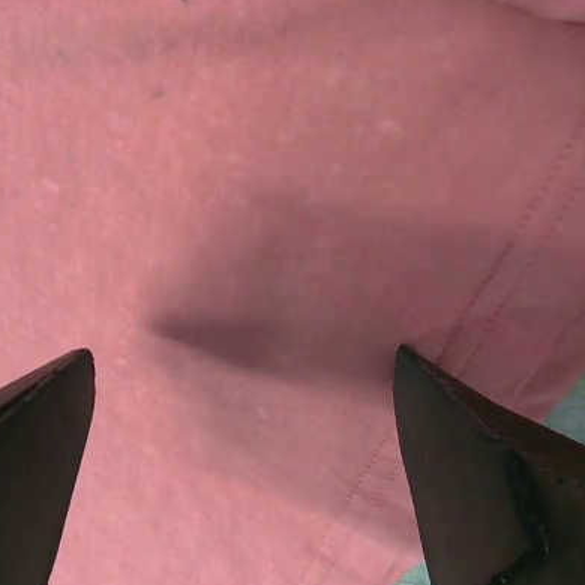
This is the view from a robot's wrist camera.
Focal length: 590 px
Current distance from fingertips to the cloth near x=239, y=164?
about 5.0 centimetres
